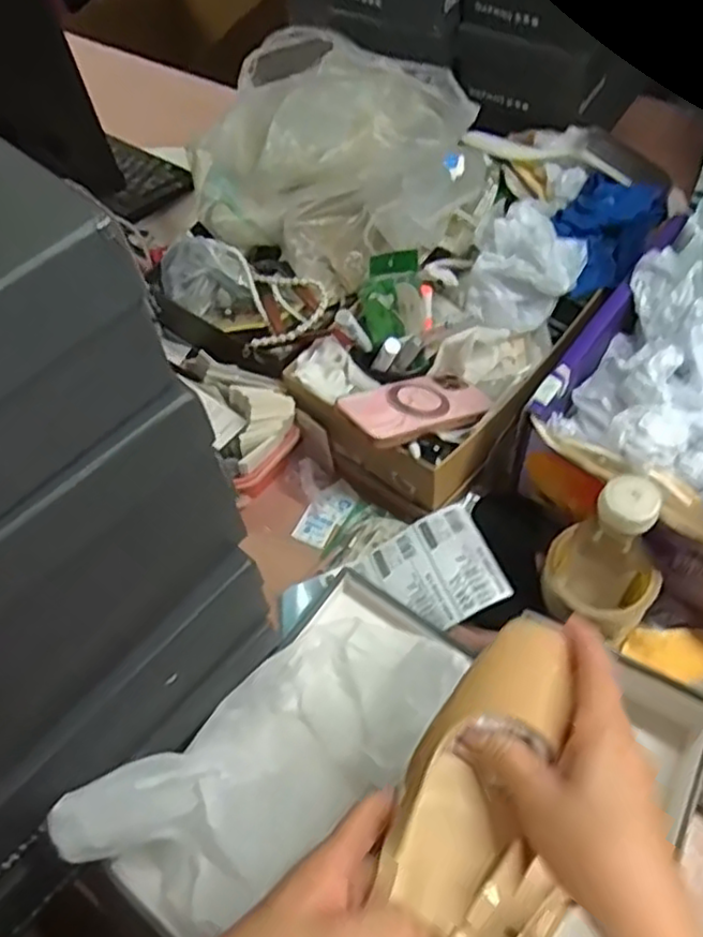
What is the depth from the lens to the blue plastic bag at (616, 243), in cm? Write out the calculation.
Edge pixels: (594, 172), (594, 292)
Real size across the view ≈ 12.2 cm
Apparent size = 292 - 172 = 120 px
Focal length ≈ 720 px
Distance = focal length * real size / apparent size = 720 * 12.2 / 120 = 73.2 cm
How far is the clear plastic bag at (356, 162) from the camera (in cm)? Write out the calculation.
Edge pixels: (241, 67), (483, 187)
Real size across the view ≈ 28.7 cm
Apparent size = sqrt((483 - 241)^2 + (187 - 67)^2) = 270 px
Distance = focal length * real size / apparent size = 720 * 28.7 / 270 = 76.5 cm
